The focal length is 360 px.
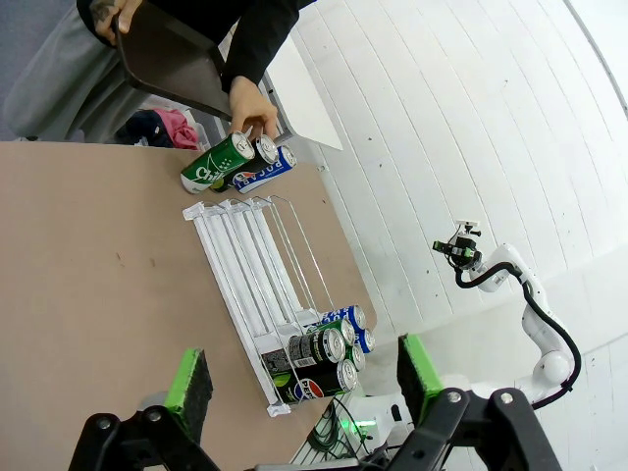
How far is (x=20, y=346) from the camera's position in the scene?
25.8 cm

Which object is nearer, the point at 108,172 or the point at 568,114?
the point at 108,172

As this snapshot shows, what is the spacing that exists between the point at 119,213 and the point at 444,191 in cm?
185.9

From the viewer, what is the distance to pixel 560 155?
169.6 centimetres

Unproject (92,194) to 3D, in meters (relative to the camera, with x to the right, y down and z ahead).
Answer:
(-0.290, -0.059, 0.406)

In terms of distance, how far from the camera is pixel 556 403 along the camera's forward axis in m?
1.84

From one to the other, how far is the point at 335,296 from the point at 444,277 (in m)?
1.28

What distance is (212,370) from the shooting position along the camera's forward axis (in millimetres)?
489

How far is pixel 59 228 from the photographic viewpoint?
34.7 centimetres

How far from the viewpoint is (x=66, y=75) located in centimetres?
65.8

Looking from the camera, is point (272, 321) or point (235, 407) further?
point (272, 321)

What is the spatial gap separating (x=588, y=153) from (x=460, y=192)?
0.88m

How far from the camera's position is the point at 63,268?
33.8 centimetres

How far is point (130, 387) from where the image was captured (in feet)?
1.18

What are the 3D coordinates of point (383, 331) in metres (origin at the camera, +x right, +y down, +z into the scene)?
(0.456, 0.583, 2.190)

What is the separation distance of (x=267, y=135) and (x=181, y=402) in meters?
0.57

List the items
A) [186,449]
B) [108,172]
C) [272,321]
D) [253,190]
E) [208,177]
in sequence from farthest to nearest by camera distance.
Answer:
1. [253,190]
2. [272,321]
3. [208,177]
4. [108,172]
5. [186,449]

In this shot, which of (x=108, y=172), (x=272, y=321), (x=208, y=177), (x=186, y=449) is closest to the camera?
(x=186, y=449)

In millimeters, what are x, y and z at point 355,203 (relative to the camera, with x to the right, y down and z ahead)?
(268, -220, 2150)

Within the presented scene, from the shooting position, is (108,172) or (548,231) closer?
(108,172)

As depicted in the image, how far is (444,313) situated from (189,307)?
6.086ft

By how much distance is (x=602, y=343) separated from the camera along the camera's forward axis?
1696mm

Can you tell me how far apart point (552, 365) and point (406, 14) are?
2.07 metres
